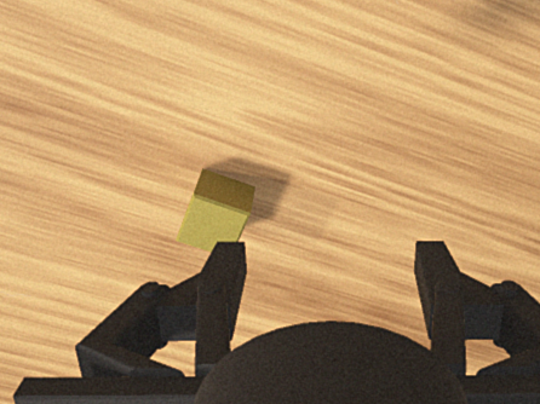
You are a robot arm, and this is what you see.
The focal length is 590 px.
With respect to the fingers, the block is located on the left.
The side of the gripper that pixel (233, 116) is on is the left.
The block lies ahead of the gripper tips, along the gripper axis, by 0.102 m.
Pixel (233, 116) lies ahead of the gripper tips, along the gripper axis, by 0.131 m.
